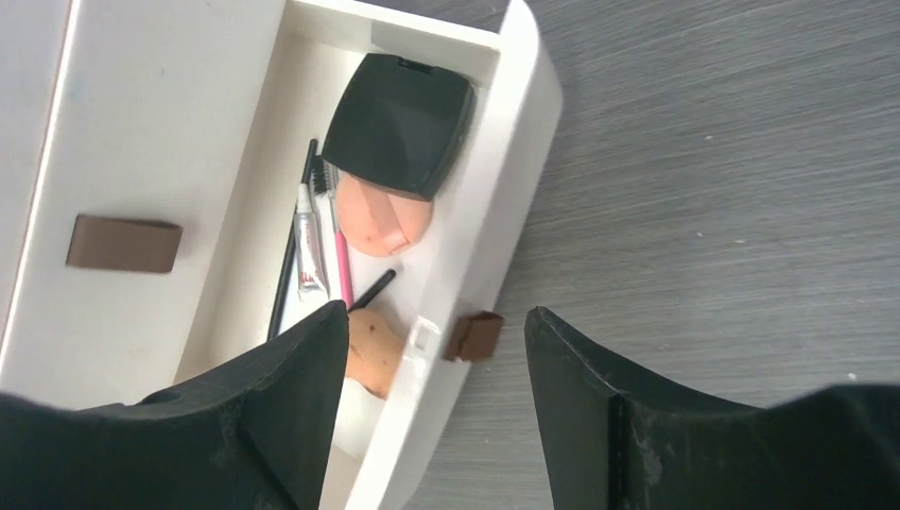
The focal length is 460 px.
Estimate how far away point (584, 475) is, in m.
0.09
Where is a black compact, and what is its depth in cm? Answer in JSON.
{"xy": [401, 119], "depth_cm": 22.7}
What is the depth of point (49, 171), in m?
0.15
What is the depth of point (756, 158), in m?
0.26
